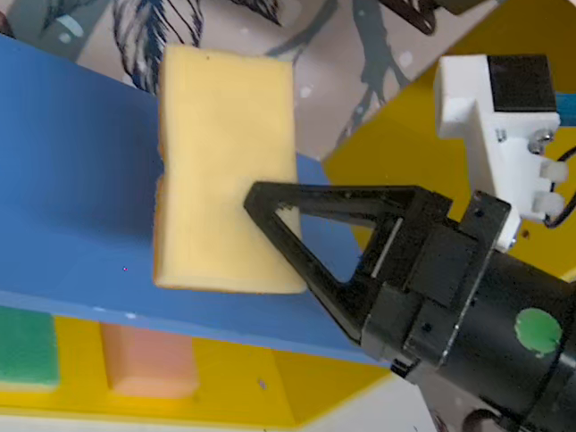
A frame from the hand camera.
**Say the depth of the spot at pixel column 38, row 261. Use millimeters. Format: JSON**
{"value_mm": 318}

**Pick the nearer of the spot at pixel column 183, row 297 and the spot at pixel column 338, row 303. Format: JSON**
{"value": "spot at pixel column 338, row 303"}

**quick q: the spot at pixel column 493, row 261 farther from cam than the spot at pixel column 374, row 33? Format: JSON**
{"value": false}

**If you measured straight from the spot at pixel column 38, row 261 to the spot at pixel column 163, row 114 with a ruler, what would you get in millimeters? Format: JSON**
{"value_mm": 109}

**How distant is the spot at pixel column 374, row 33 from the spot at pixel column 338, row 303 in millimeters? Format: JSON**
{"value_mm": 466}

